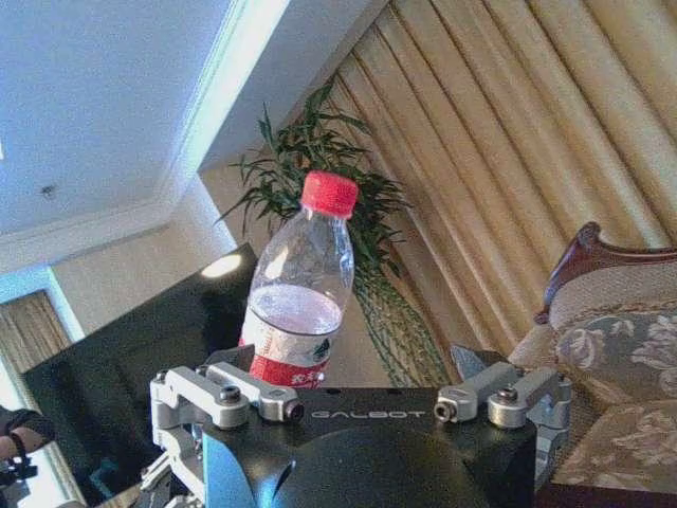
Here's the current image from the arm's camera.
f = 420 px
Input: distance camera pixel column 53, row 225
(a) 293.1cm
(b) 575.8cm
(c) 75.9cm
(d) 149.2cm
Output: a
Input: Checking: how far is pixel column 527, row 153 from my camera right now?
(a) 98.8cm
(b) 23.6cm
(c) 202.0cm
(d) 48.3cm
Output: c
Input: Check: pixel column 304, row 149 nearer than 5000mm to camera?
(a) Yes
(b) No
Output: a
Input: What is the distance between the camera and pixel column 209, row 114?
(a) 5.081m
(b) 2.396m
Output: b
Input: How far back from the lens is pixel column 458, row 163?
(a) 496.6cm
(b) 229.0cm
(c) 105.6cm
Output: b
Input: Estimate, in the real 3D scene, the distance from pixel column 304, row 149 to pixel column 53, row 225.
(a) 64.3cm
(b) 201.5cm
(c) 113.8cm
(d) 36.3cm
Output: b
